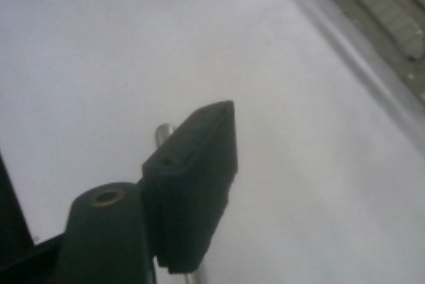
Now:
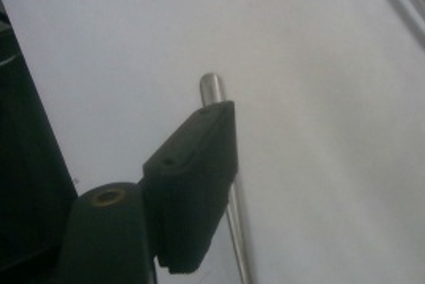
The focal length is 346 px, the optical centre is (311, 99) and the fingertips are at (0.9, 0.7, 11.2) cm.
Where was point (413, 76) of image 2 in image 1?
[354, 111]
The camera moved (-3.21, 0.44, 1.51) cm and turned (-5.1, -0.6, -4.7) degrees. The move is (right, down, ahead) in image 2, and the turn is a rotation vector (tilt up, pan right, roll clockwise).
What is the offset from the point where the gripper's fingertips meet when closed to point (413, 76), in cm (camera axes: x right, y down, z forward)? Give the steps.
In image 1: (354, 111)
Lens distortion: small
Corrected for the turn = (354, 111) rotated by (5.1, 0.6, 4.7) degrees = (358, 84)
Disparity in x = 358 - 413 = -55 px
Pixels from centre = 358 - 311 = 47 px
Depth = (focal length * move right - pixels from centre * move ahead) / disparity = (346 * (-3.21) - 47 * 1.51) / (-55) = (-1110.66 - 70.97) / (-55) = -1181.63 / (-55) = 21.5 cm
Right of the camera = (x - centre x) * depth / focal length = (413 - 311) * 21.5 / 346 = 6.3 cm
Down from the camera = (y - centre y) * depth / focal length = (76 - 99) * 21.5 / 346 = -1.4 cm
From the fingertips = (right, down, depth) - fingertips = (6.3, -1.4, 21.5) - (0.9, 0.7, 11.2) = (5.4, -2.1, 10.3) cm
Between the fingers? no
